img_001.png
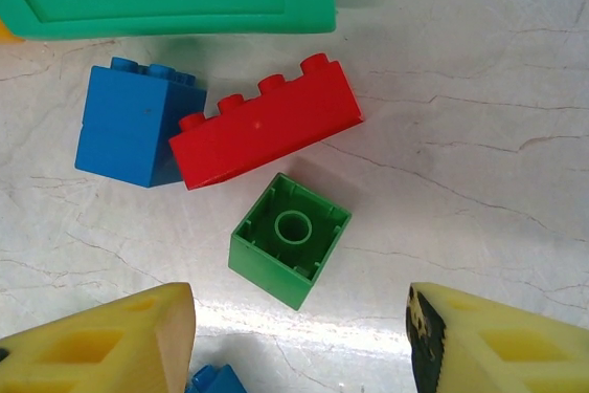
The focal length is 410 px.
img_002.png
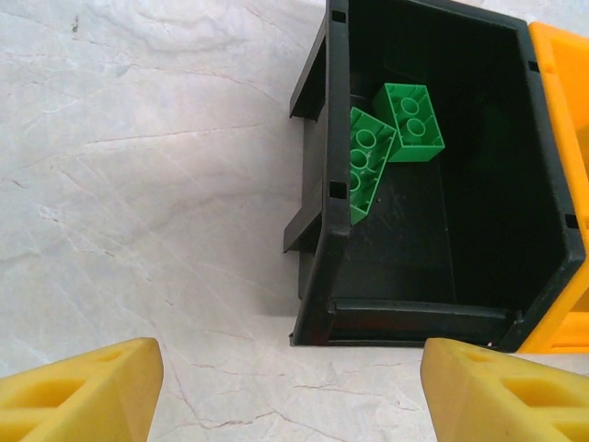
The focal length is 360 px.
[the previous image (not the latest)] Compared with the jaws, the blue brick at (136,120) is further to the left in the image.
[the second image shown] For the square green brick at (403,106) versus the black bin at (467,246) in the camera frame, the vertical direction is up.
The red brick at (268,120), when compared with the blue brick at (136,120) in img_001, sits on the right.
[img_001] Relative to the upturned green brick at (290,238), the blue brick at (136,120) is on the left in the image.
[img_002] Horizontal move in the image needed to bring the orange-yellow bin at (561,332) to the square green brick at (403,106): left.
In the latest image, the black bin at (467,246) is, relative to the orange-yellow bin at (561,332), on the left.
